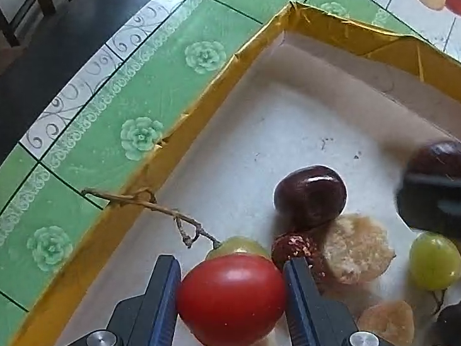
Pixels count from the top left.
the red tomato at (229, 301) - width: 0.03 m
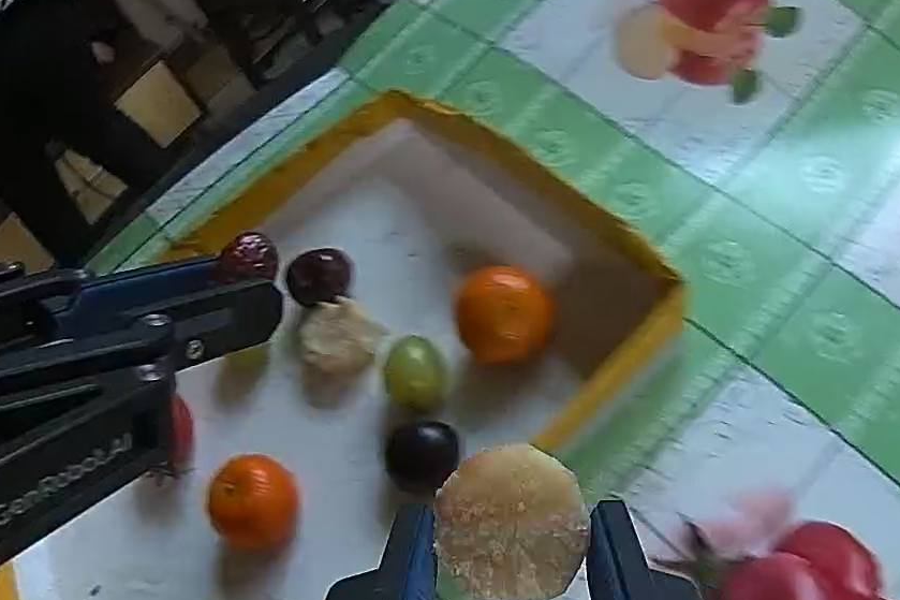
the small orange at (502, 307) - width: 0.04 m
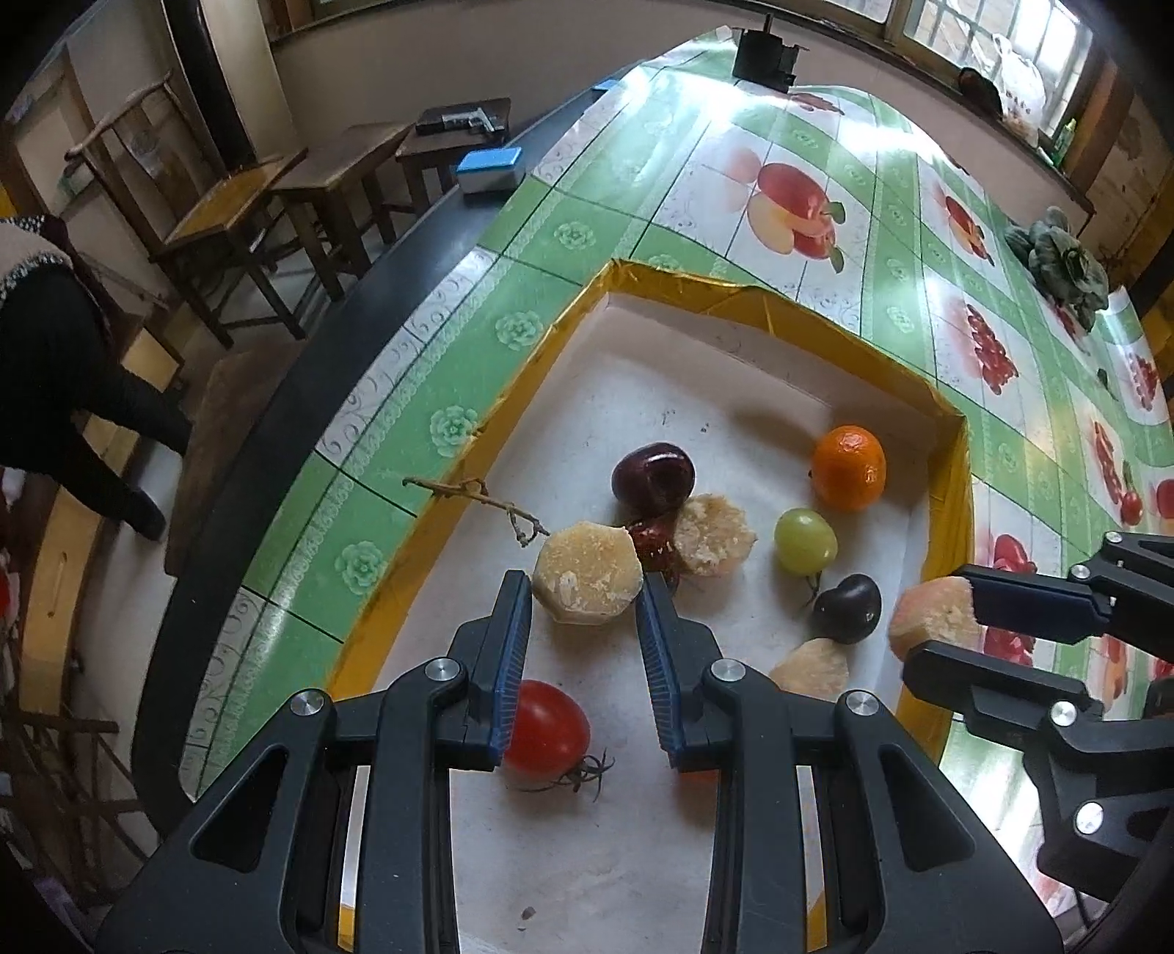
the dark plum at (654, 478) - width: 0.03 m
